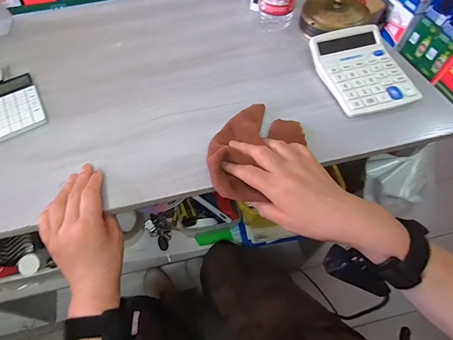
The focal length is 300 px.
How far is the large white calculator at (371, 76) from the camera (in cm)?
45.7
